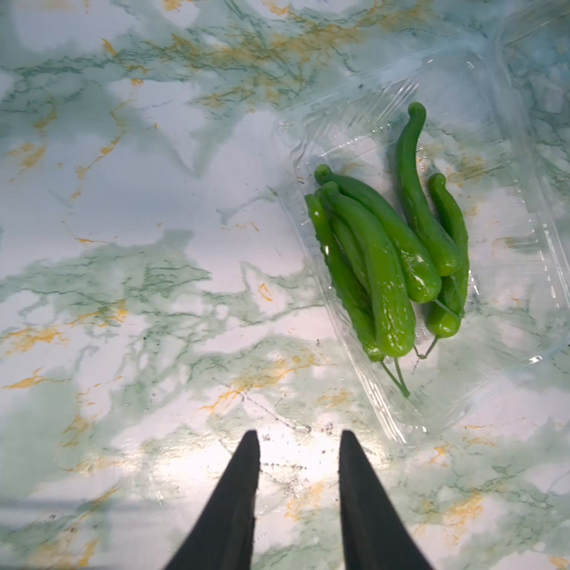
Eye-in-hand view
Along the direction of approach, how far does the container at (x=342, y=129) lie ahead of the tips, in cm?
16.3 centimetres
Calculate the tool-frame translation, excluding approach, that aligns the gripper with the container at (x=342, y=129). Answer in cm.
Right: 3.3 centimetres / up: 6.9 centimetres
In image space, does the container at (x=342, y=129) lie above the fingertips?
Yes
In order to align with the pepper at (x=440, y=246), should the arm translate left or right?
Right
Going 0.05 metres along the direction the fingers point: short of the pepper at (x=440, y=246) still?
Yes
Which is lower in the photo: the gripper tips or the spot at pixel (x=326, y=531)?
The spot at pixel (x=326, y=531)
